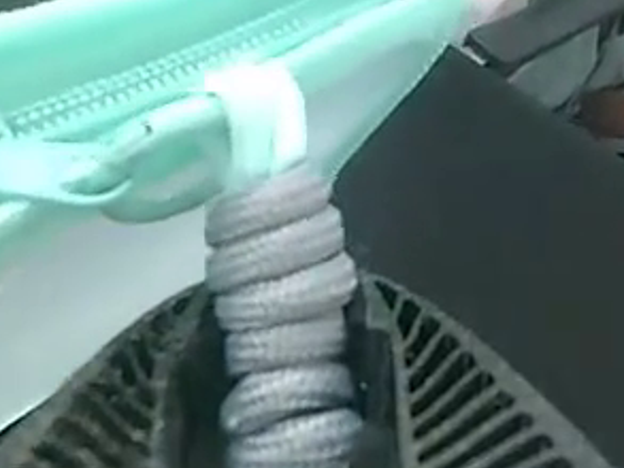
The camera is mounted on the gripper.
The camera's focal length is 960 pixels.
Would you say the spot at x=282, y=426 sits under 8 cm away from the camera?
no
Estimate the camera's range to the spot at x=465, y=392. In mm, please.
108 mm
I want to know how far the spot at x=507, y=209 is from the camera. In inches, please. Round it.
17 in
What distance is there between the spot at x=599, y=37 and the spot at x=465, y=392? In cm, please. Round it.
98 cm
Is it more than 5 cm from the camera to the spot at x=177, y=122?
yes
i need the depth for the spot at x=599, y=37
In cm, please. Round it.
102 cm
